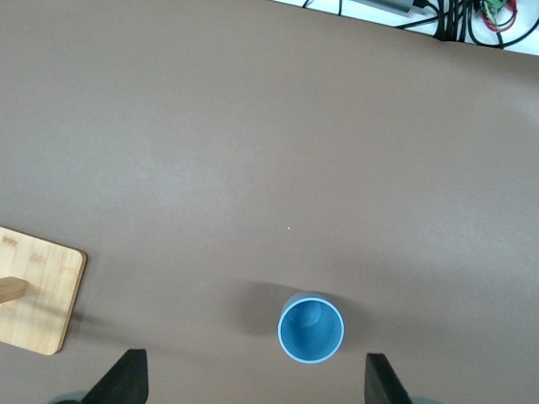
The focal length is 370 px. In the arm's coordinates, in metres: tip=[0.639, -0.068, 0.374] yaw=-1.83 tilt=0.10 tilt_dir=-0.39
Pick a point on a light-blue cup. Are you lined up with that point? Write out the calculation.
Light-blue cup: pixel (312, 329)
Where the gripper would land: (270, 277)
Offset right in the image ≈ 0.058 m
Offset up in the image ≈ -0.074 m
Image right, in the arm's axes = (cos(yaw), sin(yaw)) = (cos(-1.83), sin(-1.83)) = (-0.256, -0.967)
Image up, in the arm's axes = (-sin(yaw), cos(yaw)) = (0.967, -0.256)
Move = offset right · image right + offset up · image up = 0.058 · (-0.256, -0.967) + (-0.074) · (0.967, -0.256) = (-0.086, -0.037) m
New position = tip + move = (0.639, -0.068) + (-0.086, -0.037) = (0.553, -0.105) m
Length of the move = √((-0.086)² + (-0.037)²) = 0.094 m
Lined up (within 0.02 m)? 0.094 ≥ 0.02, so no
